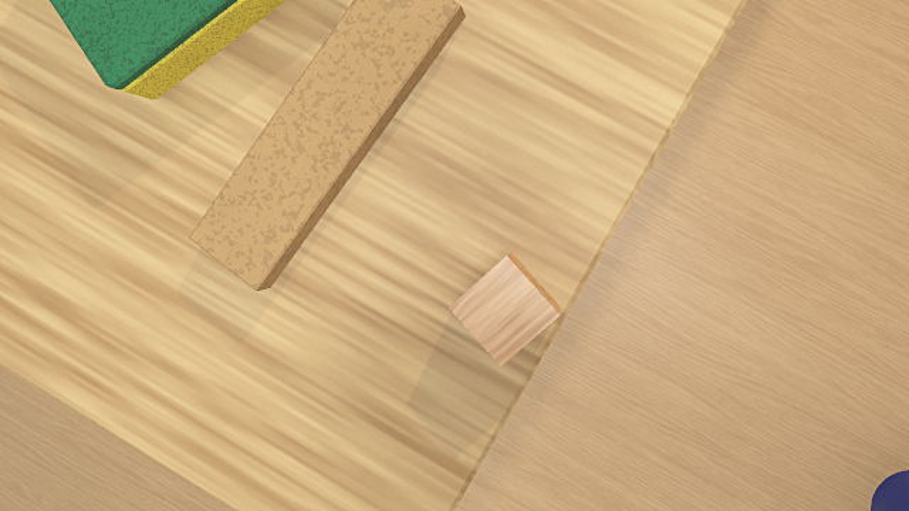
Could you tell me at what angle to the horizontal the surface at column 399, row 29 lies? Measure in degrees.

approximately 0 degrees

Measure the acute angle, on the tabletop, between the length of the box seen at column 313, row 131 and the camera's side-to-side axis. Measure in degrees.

approximately 53 degrees

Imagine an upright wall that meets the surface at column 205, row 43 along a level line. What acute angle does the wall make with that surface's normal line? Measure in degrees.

approximately 90 degrees

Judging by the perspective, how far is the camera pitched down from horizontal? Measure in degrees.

approximately 82 degrees

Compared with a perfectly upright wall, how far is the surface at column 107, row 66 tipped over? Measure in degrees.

approximately 90 degrees

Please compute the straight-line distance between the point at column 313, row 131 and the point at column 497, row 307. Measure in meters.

approximately 0.087 metres

